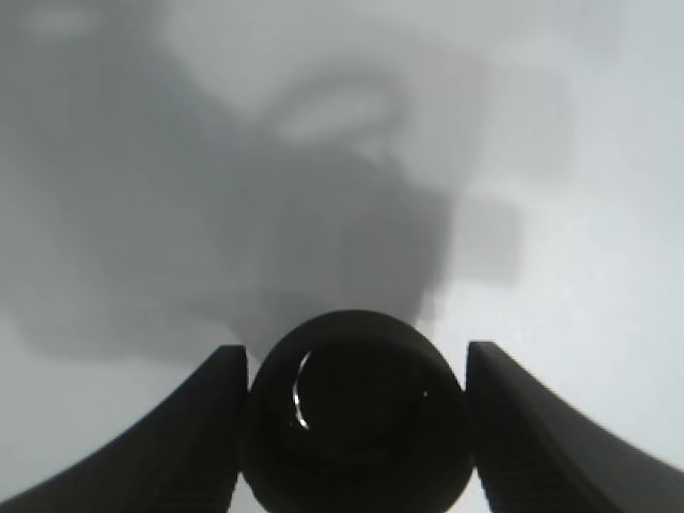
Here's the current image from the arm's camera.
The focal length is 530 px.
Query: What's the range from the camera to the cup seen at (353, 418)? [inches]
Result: Approx. 5.9 inches.
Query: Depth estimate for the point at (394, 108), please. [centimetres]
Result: Approx. 14.9 centimetres.
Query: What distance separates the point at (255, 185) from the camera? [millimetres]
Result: Approx. 154 millimetres.
